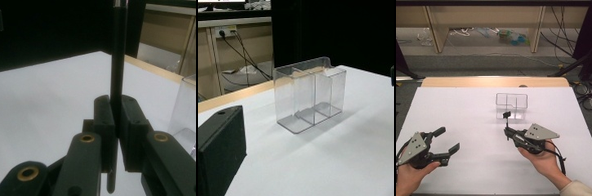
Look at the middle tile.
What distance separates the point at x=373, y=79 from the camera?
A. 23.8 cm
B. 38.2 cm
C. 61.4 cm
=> C.
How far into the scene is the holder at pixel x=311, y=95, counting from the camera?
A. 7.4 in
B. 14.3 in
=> B.
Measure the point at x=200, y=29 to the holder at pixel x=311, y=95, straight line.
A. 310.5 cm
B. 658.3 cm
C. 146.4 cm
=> C.
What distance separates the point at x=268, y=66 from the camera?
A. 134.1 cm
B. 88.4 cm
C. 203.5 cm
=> C.
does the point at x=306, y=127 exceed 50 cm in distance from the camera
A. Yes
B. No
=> B.
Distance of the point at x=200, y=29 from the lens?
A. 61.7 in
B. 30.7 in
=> A.
